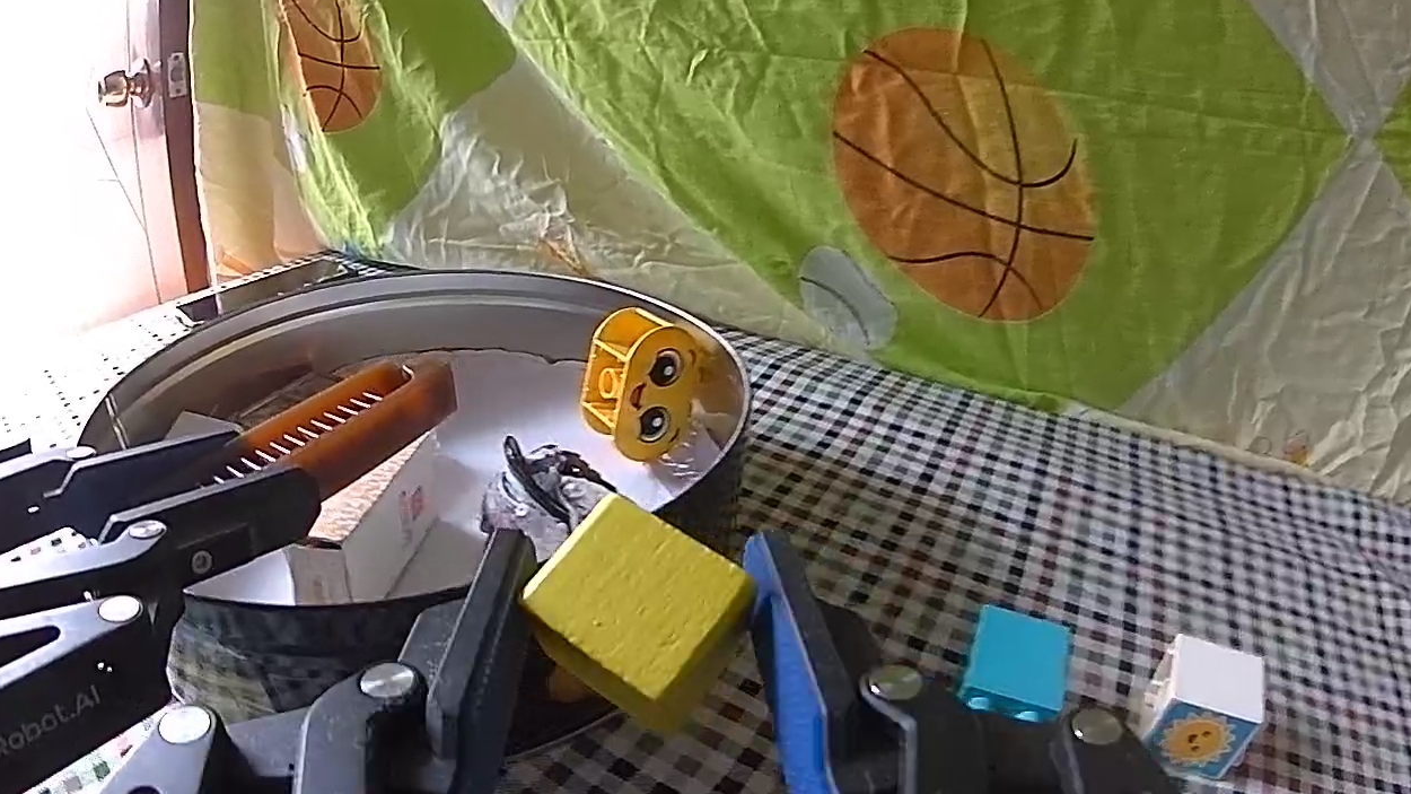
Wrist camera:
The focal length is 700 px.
The yellow block at 633,609 has a width of 3.1 centimeters.
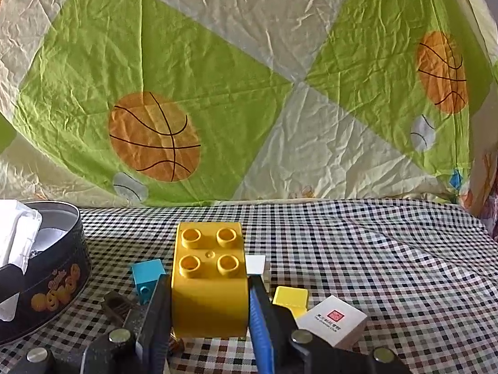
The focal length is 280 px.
The chunky yellow plastic brick at 210,285 has a width of 3.1 centimeters.
